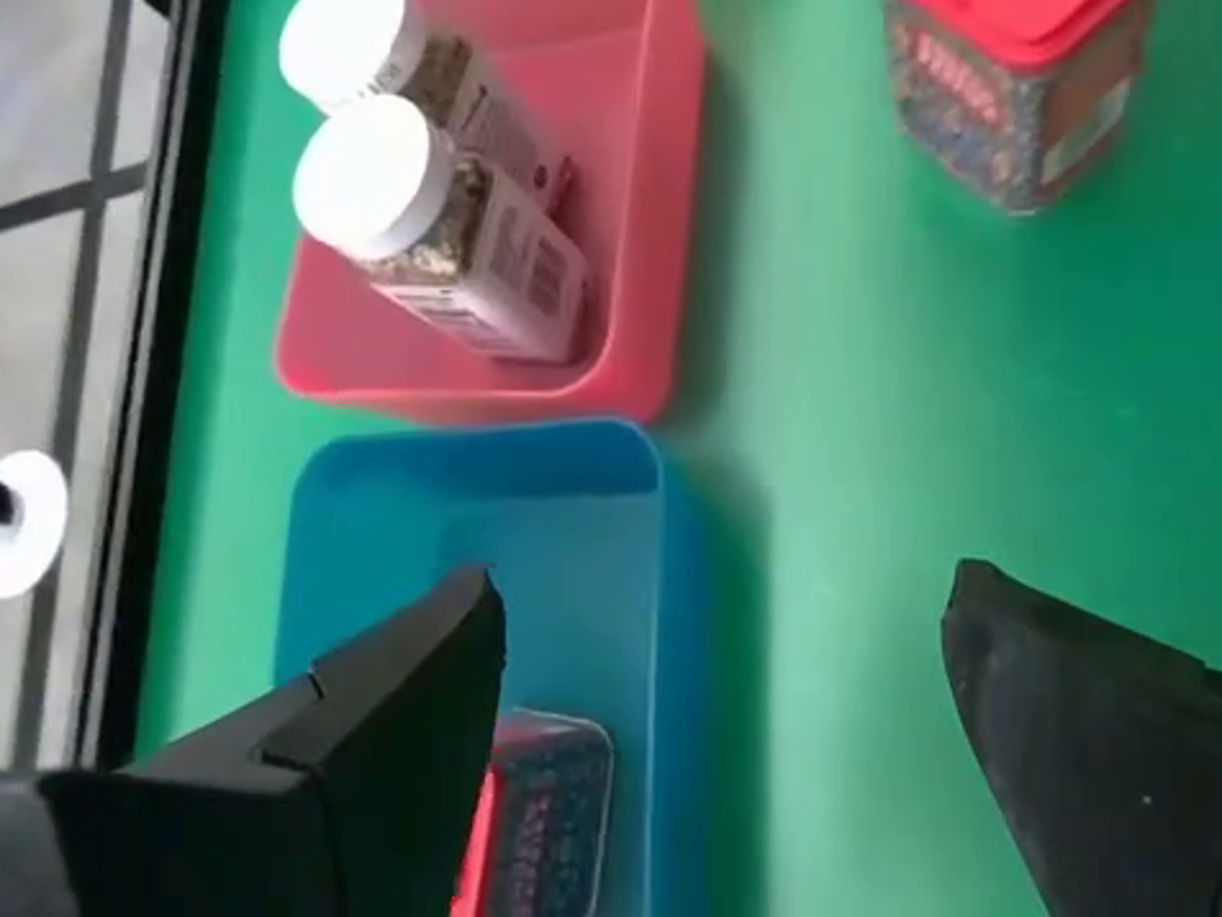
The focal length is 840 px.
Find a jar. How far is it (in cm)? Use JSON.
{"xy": [1015, 65], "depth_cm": 20.4}
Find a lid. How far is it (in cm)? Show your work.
Position in the image: (376, 160)
Edges: (314, 237), (427, 124)
Size in pixels = sqrt((427 - 314)**2 + (237 - 124)**2) = 160 px
Real size ~ 4.5 cm
Depth = focal length * real size / size in pixels = 840 * 4.5 / 160 = 23.6 cm
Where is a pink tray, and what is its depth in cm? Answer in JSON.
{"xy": [599, 52], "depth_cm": 35.4}
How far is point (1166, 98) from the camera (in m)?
0.27
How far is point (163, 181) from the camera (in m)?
0.43
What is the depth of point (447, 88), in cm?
26.3
